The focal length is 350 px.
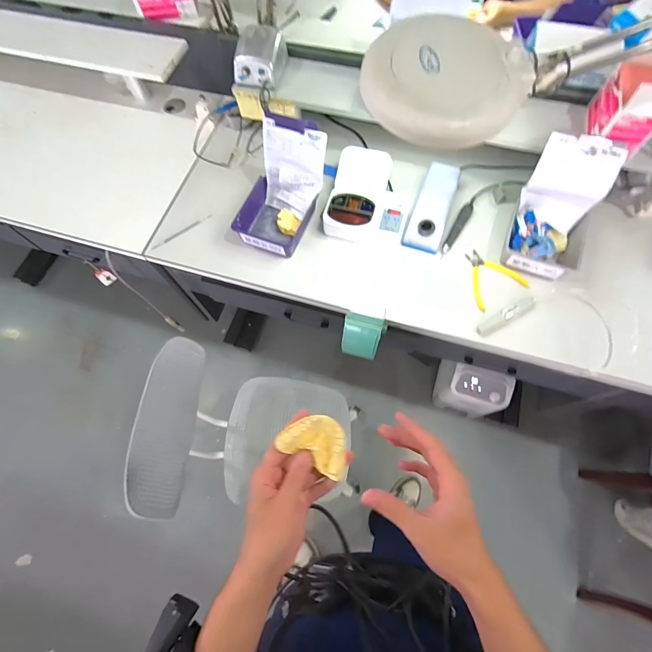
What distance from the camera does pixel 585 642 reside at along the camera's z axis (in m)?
1.257

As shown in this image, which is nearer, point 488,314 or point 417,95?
point 417,95

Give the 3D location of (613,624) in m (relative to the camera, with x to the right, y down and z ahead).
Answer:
(1.020, 1.057, 1.238)

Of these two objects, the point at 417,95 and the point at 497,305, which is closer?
the point at 417,95

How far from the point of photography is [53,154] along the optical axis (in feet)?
3.881

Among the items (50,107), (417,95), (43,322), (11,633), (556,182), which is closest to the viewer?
(417,95)

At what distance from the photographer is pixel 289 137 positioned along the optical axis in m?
0.762

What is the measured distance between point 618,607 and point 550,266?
4.424ft

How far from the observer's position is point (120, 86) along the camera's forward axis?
1.040 metres

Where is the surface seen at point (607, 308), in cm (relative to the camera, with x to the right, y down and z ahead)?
(61.9, -3.9, 76.9)

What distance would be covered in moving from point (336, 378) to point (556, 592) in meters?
1.189

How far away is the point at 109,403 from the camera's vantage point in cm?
156.8

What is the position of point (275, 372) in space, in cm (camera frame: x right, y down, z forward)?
(-24.0, 22.2, 167.0)

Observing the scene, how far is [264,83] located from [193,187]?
1.010 ft

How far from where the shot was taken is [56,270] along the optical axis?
1.796 meters

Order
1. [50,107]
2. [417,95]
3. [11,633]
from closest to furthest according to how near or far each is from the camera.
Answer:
[417,95]
[50,107]
[11,633]

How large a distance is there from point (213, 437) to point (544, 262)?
137.9cm

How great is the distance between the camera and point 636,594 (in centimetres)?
128.7

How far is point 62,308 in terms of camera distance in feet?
5.559

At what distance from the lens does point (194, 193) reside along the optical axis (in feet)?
3.007

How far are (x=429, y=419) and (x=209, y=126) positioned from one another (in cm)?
142.6

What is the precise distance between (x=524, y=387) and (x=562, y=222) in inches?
35.70

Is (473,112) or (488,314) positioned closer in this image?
(473,112)
